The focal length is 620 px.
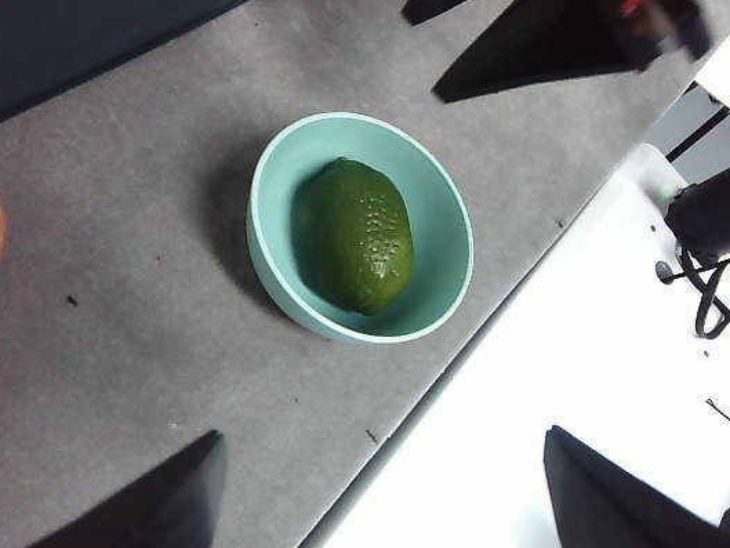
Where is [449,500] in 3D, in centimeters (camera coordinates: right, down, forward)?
(4.6, 12.3, 33.4)

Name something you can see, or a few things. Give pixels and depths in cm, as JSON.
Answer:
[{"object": "avocado", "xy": [352, 233], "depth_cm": 30.2}, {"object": "bowl", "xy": [282, 170], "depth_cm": 32.3}]

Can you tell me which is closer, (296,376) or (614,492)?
(614,492)

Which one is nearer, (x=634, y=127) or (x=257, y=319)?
(x=257, y=319)

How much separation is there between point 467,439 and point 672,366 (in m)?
0.194

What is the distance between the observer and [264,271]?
28.4cm

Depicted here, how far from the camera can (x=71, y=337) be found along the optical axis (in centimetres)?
27.7

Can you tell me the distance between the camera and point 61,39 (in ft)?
1.040

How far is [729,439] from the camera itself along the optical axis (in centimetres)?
45.2

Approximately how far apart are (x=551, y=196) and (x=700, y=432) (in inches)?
7.89

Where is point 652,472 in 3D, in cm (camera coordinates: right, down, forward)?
(19.1, 13.2, 40.8)

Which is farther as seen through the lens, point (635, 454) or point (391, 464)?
point (635, 454)

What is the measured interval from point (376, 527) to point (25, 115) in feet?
0.848

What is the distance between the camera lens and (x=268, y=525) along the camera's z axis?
0.947ft

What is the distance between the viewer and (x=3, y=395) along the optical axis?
0.259 metres

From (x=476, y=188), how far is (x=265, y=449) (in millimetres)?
221

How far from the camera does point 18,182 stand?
0.288m

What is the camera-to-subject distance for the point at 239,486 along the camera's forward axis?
0.288 metres
